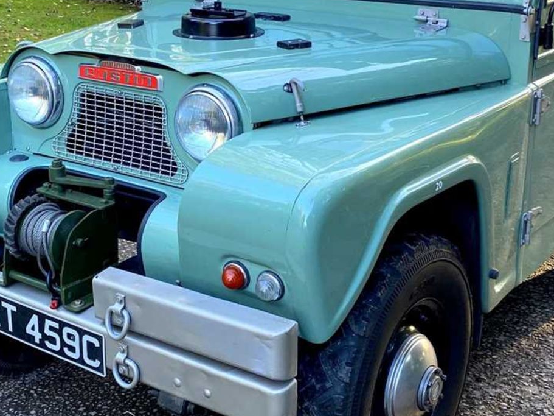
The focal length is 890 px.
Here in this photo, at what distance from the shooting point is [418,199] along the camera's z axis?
8.54 feet

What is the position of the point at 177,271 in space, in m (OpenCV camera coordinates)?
(-0.30, 0.19, 2.71)

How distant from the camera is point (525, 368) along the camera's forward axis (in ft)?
12.9

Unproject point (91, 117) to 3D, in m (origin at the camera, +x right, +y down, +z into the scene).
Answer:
(-0.65, -0.32, 3.10)

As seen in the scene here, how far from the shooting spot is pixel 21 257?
2874mm

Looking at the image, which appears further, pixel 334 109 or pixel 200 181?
pixel 334 109

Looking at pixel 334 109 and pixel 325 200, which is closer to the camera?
pixel 325 200

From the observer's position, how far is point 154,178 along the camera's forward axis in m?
2.98

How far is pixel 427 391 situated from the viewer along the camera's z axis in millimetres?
2850

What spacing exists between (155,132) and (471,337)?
51.9 inches

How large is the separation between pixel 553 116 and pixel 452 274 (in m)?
1.03

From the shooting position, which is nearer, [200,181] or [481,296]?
[200,181]

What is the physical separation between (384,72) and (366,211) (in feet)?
2.70

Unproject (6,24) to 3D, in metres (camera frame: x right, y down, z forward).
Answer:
(-3.40, -2.31, 10.94)

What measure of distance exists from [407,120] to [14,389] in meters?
1.98

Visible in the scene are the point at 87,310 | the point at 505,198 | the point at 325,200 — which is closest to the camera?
the point at 325,200

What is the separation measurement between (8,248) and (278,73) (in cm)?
104

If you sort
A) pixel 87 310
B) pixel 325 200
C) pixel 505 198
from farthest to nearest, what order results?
pixel 505 198 > pixel 87 310 > pixel 325 200

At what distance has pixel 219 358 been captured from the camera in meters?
2.35

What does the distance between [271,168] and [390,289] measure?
1.68ft

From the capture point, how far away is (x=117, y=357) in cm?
255

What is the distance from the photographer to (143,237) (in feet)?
9.00

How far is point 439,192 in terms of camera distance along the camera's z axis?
280 centimetres
